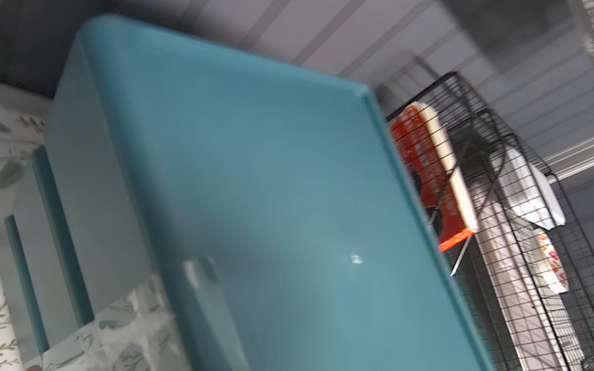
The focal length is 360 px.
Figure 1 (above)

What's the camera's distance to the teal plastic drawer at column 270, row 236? Approximately 13.2 cm
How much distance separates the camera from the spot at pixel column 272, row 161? Approximately 15.1 cm
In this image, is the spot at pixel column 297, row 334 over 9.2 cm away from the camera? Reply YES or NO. YES
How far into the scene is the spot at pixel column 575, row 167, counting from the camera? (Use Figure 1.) Approximately 68.0 cm
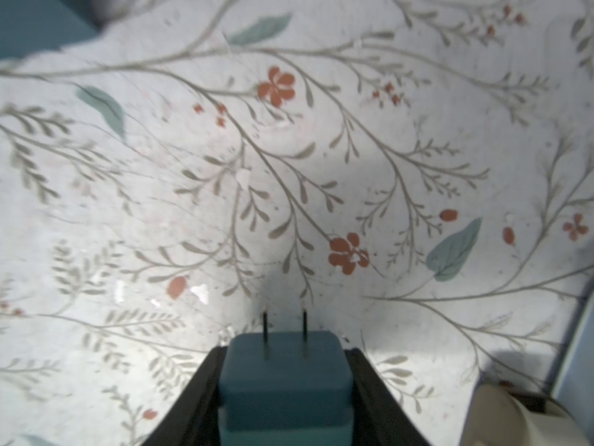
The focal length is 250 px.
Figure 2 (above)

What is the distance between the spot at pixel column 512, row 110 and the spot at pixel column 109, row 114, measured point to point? Approximately 17.8 cm
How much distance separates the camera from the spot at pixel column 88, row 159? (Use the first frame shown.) Approximately 12.2 cm
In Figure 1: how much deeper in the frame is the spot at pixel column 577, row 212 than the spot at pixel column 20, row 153 Approximately 39.1 cm
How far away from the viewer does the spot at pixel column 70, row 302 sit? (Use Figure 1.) Approximately 14.6 cm
